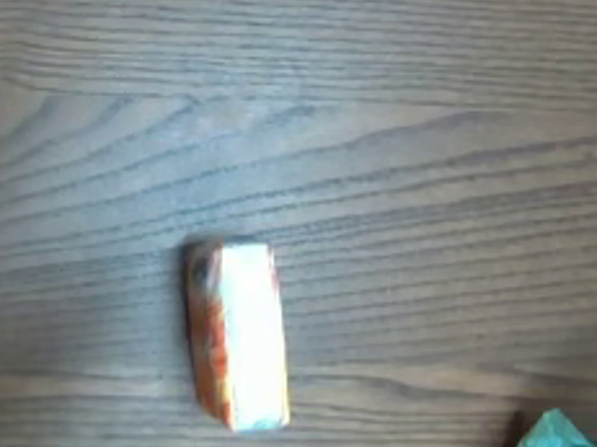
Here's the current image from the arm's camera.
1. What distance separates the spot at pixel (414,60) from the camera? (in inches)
The camera is 16.1 inches from the spot at pixel (414,60).
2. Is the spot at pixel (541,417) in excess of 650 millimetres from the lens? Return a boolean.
false
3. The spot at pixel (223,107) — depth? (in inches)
The spot at pixel (223,107) sits about 15.0 inches away.
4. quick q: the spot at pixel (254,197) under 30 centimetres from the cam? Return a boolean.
false
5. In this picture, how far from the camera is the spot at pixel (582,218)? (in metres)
Around 0.433 metres.
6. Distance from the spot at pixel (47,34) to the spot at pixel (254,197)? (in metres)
Looks like 0.116 metres.
